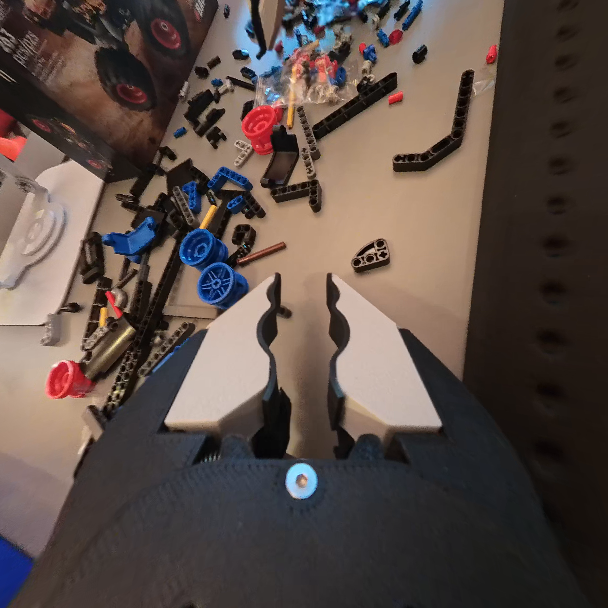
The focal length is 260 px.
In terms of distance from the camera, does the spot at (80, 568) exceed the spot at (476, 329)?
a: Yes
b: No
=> b
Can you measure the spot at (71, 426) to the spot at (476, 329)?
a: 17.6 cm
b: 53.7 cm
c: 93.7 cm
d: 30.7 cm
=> d
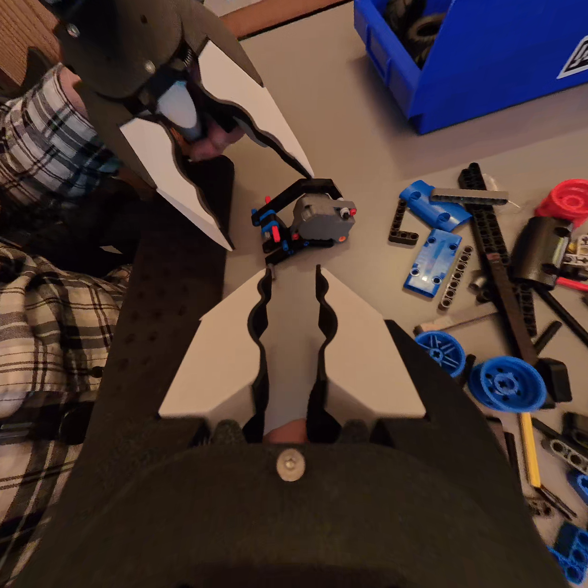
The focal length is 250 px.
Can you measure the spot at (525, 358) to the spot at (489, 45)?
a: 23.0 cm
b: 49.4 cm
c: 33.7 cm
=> a
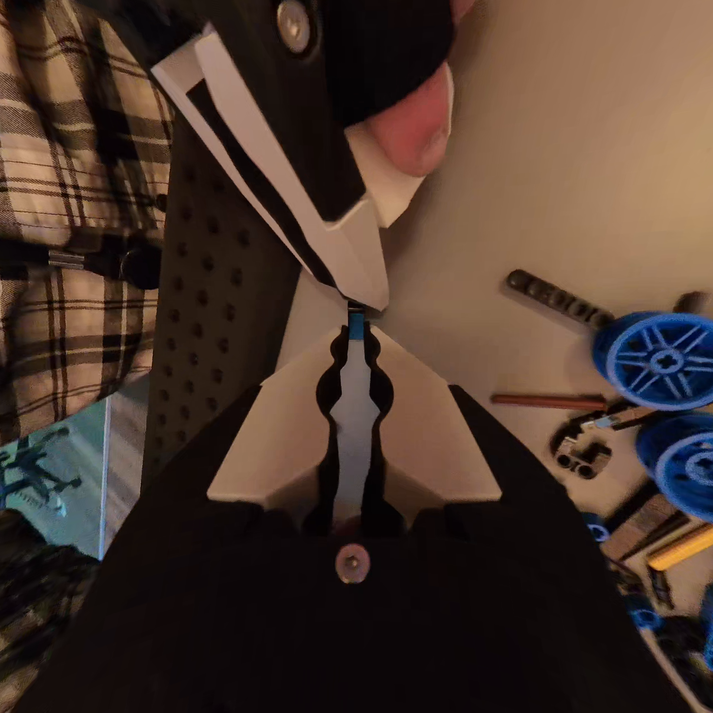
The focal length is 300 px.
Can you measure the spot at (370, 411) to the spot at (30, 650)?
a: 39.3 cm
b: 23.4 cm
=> b
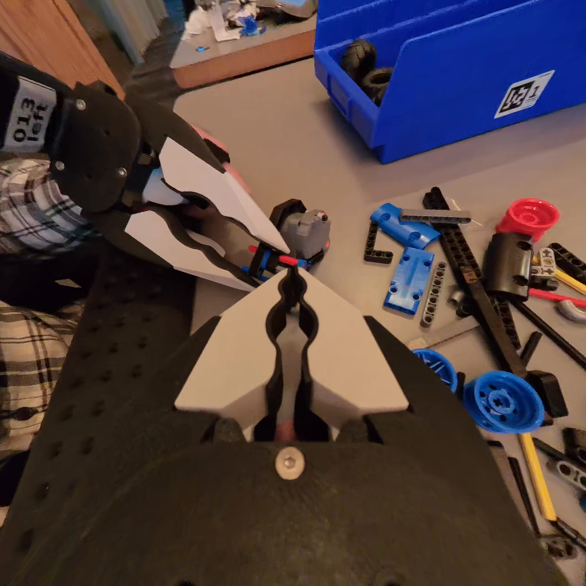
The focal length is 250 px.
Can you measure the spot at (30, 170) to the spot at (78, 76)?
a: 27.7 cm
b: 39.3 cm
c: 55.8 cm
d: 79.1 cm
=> a
